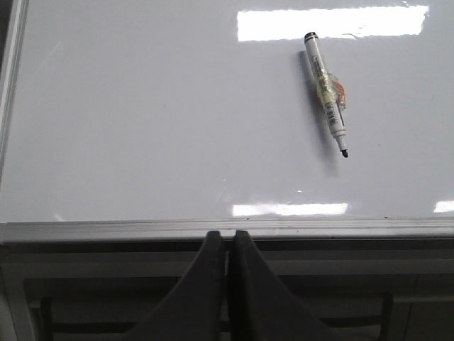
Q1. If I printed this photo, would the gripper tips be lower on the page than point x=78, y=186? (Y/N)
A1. Y.

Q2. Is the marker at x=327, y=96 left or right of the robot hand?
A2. My answer: right.

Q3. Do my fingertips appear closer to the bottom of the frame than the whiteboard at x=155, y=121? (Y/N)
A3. Y.

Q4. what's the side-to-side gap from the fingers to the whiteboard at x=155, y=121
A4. About 7.0cm to the left, I think.

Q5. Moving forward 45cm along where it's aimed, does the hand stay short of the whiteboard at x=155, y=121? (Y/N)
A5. N.

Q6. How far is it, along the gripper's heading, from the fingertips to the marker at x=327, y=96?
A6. About 25.0cm, forward only.

